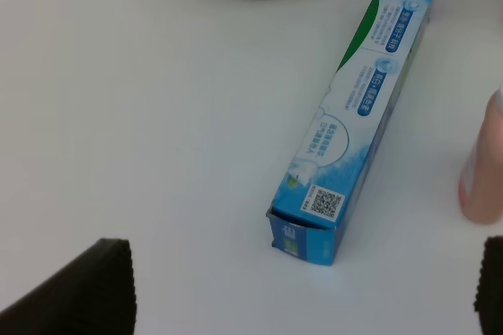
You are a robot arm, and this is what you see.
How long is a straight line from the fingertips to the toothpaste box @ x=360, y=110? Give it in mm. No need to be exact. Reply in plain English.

Close to 233 millimetres.

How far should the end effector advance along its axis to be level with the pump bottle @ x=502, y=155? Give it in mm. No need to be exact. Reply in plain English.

Still 166 millimetres.

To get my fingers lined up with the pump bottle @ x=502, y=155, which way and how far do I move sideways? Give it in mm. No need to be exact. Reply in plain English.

I'd say 112 millimetres right.

